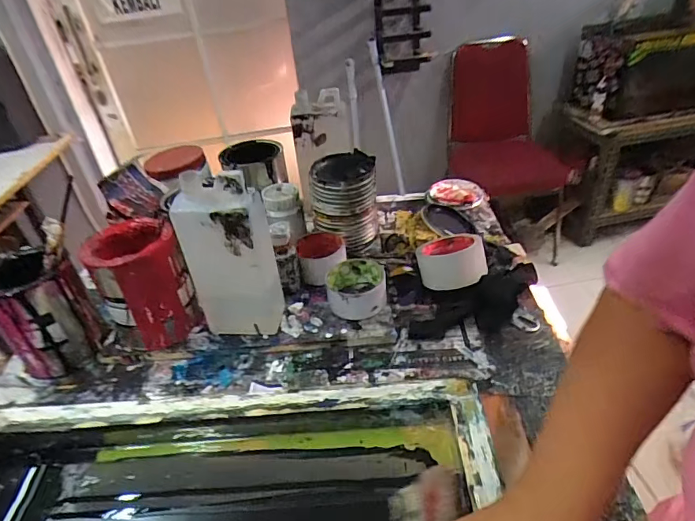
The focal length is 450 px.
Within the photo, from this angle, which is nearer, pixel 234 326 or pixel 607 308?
pixel 607 308

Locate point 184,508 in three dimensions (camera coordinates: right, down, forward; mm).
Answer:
(-159, 243, 439)

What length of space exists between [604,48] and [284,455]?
2.202 metres

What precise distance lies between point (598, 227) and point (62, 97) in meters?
2.390

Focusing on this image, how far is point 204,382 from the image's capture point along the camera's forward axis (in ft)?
1.870

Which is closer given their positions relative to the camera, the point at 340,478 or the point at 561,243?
the point at 340,478

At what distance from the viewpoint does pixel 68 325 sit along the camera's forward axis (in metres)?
0.581

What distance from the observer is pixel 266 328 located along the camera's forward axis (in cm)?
60.7

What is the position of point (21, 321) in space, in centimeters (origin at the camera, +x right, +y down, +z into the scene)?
(-39.3, 7.4, 54.1)

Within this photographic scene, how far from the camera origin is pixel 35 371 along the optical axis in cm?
60.0

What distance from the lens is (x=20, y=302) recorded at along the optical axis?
0.531 meters

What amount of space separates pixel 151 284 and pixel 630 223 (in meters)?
2.250

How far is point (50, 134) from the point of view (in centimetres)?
177.5

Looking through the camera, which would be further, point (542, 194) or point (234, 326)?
point (542, 194)

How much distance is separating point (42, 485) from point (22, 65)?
5.657 feet

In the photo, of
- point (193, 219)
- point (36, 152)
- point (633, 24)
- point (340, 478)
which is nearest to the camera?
point (340, 478)

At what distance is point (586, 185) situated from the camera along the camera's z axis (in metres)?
2.065

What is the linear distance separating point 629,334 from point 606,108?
1.849m

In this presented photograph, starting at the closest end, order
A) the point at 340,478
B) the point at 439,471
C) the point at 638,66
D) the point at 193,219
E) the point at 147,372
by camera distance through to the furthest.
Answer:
the point at 439,471, the point at 340,478, the point at 193,219, the point at 147,372, the point at 638,66

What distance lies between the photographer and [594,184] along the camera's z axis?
2013 millimetres

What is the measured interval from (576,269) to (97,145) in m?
2.168

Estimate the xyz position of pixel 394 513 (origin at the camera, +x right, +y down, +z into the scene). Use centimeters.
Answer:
(4.1, 22.2, 39.4)

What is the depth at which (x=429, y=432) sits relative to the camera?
0.475 metres
